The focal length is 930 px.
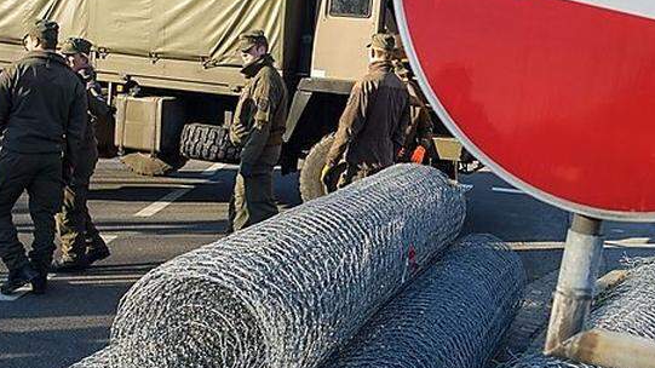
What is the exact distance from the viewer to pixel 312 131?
11188mm

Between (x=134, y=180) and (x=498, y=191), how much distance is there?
532 centimetres

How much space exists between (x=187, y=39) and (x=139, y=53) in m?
0.66

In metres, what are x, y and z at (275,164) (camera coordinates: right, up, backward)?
(-0.51, 0.20, -9.47)

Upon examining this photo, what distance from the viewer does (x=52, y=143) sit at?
26.3ft

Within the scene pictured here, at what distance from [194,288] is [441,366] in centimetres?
121

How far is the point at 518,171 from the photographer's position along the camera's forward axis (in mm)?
1368

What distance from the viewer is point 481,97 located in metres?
1.39

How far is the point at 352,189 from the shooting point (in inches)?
228

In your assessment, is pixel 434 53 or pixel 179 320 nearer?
pixel 434 53

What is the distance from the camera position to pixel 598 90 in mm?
1330

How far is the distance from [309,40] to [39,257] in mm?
4689

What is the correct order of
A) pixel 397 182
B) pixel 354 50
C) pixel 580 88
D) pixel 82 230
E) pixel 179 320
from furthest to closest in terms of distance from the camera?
pixel 354 50
pixel 82 230
pixel 397 182
pixel 179 320
pixel 580 88

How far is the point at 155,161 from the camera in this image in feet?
41.5

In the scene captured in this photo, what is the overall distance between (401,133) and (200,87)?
302cm

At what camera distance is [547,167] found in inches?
53.7

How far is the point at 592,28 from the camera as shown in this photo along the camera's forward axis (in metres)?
1.32

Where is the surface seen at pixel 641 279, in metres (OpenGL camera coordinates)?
(1.95, -0.59, -5.58)

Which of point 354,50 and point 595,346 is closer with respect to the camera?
point 595,346

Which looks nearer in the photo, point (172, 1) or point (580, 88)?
point (580, 88)

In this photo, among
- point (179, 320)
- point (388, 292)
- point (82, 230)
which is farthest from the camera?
point (82, 230)

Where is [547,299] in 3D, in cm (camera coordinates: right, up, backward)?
(190, -100, -783)

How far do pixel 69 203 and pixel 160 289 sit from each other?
487 cm
